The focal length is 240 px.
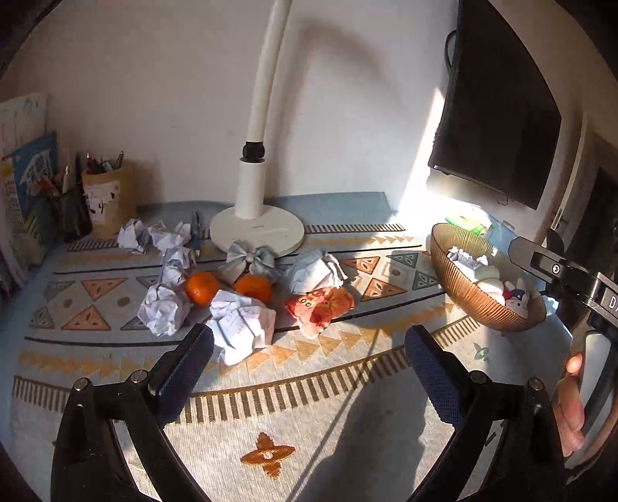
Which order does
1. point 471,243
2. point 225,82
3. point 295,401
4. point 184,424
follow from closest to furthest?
point 184,424
point 295,401
point 225,82
point 471,243

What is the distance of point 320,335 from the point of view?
0.25 m

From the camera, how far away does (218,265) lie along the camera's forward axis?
0.31 meters

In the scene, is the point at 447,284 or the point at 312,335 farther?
the point at 447,284

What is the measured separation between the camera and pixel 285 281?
0.31 meters

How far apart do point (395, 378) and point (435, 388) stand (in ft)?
0.56

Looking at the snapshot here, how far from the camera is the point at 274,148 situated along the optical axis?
41.8 cm

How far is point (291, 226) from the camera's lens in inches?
15.75

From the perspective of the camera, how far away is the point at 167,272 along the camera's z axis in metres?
0.23

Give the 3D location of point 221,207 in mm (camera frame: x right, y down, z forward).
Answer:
(-171, -86, 438)

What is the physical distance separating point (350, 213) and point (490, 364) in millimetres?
398

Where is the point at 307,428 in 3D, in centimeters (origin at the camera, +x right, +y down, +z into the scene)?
(-0.1, 15.1, 16.2)

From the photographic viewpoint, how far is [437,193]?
0.62 meters

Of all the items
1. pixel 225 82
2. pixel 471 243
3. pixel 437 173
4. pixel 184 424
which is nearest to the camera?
pixel 184 424

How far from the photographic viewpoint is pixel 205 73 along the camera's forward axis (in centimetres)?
28.9

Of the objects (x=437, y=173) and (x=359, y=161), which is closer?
(x=359, y=161)

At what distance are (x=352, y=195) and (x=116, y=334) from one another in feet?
1.67

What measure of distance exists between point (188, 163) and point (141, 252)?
0.608ft

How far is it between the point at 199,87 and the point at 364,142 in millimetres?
347

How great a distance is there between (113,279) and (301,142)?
399mm

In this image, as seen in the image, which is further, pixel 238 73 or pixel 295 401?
pixel 238 73

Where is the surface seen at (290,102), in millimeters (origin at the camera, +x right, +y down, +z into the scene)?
(-33, -271, 372)

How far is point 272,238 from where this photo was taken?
1.182 ft
